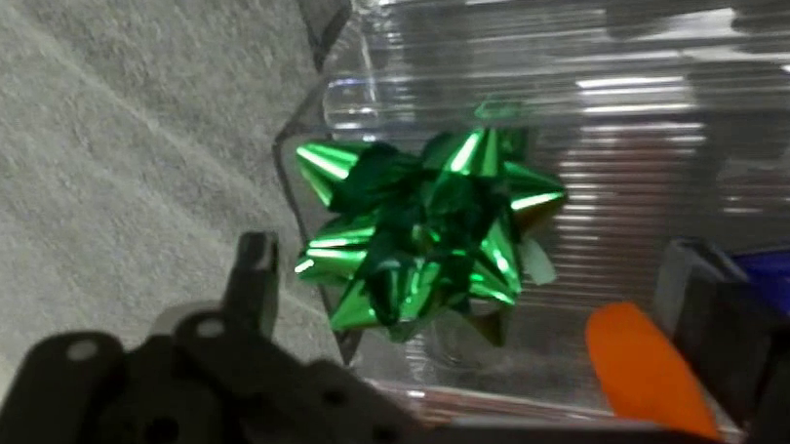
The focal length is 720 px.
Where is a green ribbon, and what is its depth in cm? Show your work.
Position in the image: (434, 229)
Endpoints: (431, 140), (431, 316)
Span in pixels = 316 - 140 = 176 px
True span ≈ 4.2 cm
Distance = focal length × true span / span in pixels = 720 × 4.2 / 176 = 17.2 cm
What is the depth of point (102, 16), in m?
0.256
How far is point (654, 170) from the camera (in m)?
0.179
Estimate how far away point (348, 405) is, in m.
0.090
